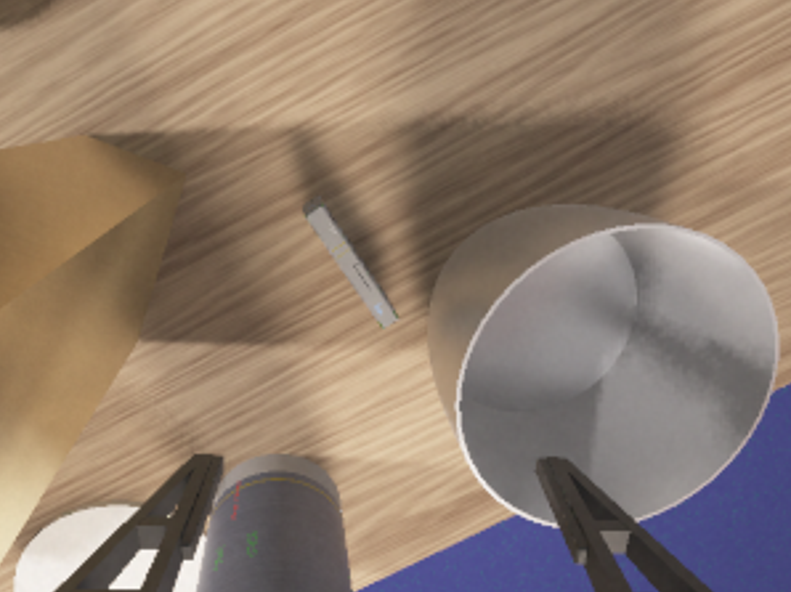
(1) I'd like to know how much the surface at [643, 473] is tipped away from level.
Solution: 89°
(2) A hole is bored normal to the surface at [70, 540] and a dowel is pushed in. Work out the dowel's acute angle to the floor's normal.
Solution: 0°
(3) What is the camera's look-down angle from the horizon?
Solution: 71°
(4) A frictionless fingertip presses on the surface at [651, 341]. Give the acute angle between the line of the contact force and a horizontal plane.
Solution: 10°
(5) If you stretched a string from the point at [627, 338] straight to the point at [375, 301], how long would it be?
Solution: 117 millimetres
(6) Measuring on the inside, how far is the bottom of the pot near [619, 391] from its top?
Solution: 74 millimetres
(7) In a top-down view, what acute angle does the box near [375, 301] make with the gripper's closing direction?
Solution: 56°
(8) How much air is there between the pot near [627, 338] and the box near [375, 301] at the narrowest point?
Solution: 11 millimetres
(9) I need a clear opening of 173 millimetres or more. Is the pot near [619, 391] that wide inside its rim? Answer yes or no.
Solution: no
